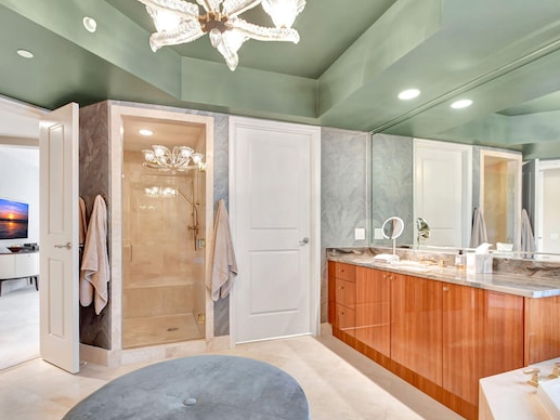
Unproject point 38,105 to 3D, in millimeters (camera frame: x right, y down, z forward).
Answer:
(-2109, -912, 2706)

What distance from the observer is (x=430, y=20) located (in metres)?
1.66

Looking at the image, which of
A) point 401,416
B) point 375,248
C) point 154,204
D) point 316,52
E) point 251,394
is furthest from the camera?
point 154,204

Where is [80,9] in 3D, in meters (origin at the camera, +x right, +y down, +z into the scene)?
(-1.15, -1.16, 1.79)

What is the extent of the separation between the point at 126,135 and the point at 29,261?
3.50m

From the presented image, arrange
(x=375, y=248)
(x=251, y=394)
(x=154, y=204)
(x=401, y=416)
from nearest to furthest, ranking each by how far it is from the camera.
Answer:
(x=251, y=394)
(x=401, y=416)
(x=375, y=248)
(x=154, y=204)

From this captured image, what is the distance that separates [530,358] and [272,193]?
2.29 metres

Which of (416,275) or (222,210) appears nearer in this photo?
(416,275)

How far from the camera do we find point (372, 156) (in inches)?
136

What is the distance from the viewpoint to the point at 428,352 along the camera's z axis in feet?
6.74

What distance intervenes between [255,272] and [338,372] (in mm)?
1173

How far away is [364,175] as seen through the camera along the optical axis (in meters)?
3.49

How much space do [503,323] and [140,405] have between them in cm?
174

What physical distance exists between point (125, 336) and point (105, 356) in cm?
61

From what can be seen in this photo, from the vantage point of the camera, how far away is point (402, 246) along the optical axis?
3.05m

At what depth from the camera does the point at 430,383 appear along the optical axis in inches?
81.4

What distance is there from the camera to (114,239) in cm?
263

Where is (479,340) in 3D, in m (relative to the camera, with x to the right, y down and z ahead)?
(1.10, 0.72, 1.73)

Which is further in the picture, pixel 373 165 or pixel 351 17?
pixel 373 165

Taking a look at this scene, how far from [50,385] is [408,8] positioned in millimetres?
3495

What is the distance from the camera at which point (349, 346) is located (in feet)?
9.80

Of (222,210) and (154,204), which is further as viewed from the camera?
(154,204)

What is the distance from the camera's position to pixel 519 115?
2.05 metres
